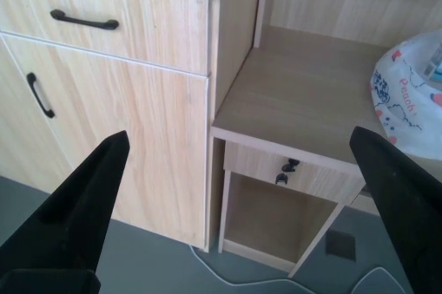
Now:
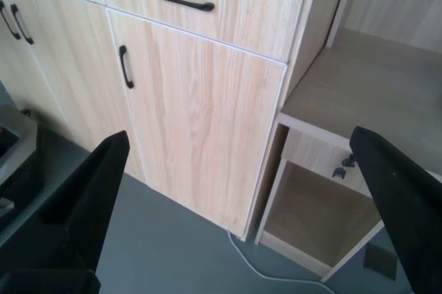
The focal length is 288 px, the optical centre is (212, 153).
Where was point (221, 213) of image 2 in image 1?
[178, 230]
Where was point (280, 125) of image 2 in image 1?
[215, 139]
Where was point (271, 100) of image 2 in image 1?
[200, 114]
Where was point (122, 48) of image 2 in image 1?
[31, 75]
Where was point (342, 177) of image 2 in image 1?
[285, 182]
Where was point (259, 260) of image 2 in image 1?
[225, 269]
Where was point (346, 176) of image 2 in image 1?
[288, 181]
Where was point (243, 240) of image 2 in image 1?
[206, 251]
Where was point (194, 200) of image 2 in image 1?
[148, 221]
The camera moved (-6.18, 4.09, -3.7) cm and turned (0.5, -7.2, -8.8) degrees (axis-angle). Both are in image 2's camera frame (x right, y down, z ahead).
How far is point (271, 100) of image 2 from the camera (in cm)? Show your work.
Same point in image 1: (200, 114)
Lens distortion: small
With the camera's turn undone = (200, 114) rotated by (-0.5, 7.2, 8.8) degrees = (242, 118)
Shift in x = 242 − 271 = -29 px
Pixels from centre = 242 − 212 = 30 px
Depth = (focal length × move right − pixels from centre × move ahead) ÷ shift = (288 × (-6.18) − 30 × (-3.7)) ÷ (-29) = (-1779.84 − (-111)) ÷ (-29) = -1668.84 ÷ (-29) = 57.5 cm
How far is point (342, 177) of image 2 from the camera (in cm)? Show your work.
Same point in image 1: (285, 182)
Lens distortion: small
With the camera's turn undone = (285, 182) rotated by (-0.5, 7.2, 8.8) degrees = (319, 200)
Shift in x = 319 − 342 = -23 px
Pixels from centre = 319 − 212 = 107 px
Depth = (focal length × move right − pixels from centre × move ahead) ÷ shift = (288 × (-6.18) − 107 × (-3.7)) ÷ (-23) = (-1779.84 − (-395.9)) ÷ (-23) = -1383.94 ÷ (-23) = 60.2 cm
